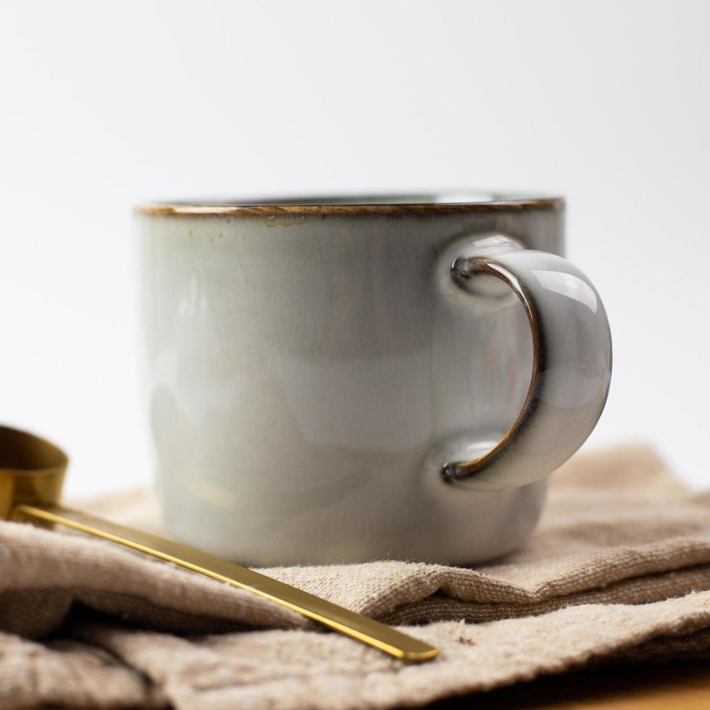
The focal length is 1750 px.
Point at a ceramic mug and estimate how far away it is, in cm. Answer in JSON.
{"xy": [364, 372], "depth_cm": 37.2}
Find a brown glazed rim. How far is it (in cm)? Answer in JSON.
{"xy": [360, 203], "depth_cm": 38.2}
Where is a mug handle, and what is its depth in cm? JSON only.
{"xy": [553, 361], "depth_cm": 35.0}
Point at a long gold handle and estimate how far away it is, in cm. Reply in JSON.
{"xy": [240, 581], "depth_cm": 35.2}
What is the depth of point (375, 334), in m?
0.371
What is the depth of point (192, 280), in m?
0.386
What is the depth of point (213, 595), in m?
0.333
